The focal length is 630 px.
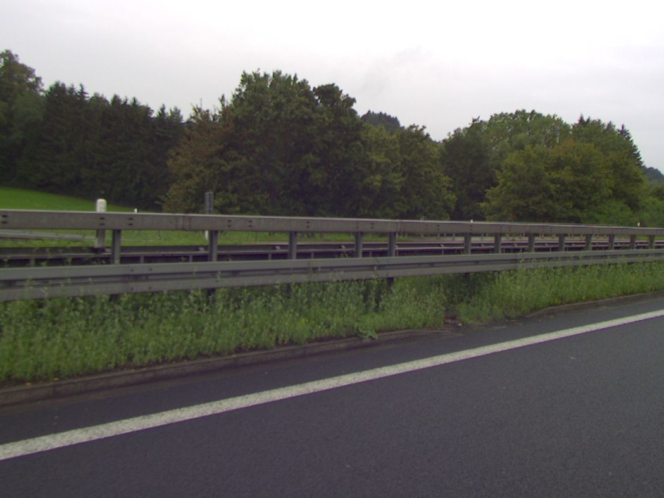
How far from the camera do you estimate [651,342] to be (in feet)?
28.3

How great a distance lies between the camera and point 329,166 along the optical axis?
4225 cm

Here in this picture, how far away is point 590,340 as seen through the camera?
8.67m

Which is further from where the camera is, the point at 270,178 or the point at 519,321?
the point at 270,178

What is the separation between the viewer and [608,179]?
59973mm

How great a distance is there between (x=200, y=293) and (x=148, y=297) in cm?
67

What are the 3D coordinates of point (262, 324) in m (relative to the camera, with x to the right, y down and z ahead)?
(-0.84, 0.86, 7.48)

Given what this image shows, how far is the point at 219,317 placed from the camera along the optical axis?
730 centimetres

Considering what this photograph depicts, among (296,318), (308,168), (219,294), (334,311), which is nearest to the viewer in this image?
(219,294)

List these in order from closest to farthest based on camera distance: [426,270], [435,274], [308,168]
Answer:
1. [426,270]
2. [435,274]
3. [308,168]

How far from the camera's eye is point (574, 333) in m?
9.28

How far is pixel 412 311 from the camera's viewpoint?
9.40 metres

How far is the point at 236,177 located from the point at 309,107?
5.69 metres

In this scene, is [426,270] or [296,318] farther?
[426,270]

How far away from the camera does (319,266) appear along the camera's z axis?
28.5 feet

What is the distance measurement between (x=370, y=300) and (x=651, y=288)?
29.4ft

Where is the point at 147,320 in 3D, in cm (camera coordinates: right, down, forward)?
(-201, 75, 679)

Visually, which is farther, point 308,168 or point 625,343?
point 308,168

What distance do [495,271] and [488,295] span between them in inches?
26.2

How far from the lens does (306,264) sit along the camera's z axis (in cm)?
852

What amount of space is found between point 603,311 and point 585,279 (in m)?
1.93

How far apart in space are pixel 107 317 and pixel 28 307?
87cm

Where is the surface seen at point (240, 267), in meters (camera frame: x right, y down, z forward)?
(-1.15, 0.22, 7.78)
